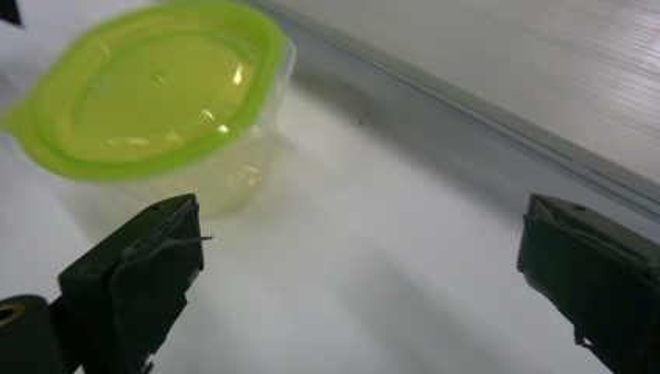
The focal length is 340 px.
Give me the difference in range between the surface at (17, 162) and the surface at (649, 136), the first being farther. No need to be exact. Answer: 57 millimetres
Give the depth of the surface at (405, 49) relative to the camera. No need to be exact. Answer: 201 millimetres
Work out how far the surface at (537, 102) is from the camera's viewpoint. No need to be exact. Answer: 169 millimetres
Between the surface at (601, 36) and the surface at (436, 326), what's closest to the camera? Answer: the surface at (436, 326)
